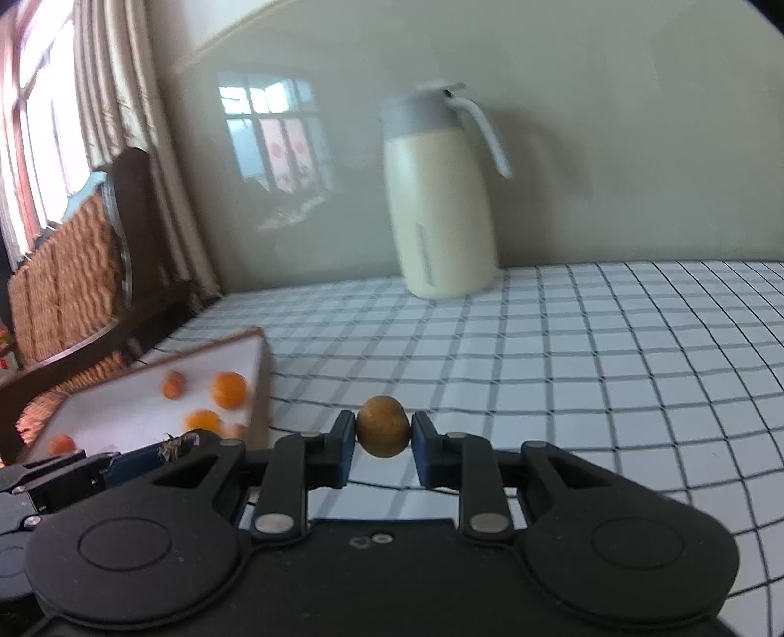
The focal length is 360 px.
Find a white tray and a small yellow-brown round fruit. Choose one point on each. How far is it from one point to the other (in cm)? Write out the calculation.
White tray: at (121, 414), depth ≈ 37.7 cm
Small yellow-brown round fruit: at (382, 423), depth ≈ 12.9 cm
Difference across the image ≈ 35.2 cm
Depth difference = 37.7 - 12.9 = 24.8 cm
Distance = √(difference across the image² + depth difference²) = √(35.2² + 24.8²) = 43.1 cm
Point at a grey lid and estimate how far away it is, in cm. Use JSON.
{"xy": [420, 111], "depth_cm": 37.5}
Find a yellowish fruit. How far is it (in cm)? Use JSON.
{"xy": [202, 419], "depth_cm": 29.3}
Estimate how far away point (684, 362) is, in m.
0.247
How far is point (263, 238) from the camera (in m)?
0.691
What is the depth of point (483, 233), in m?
0.443
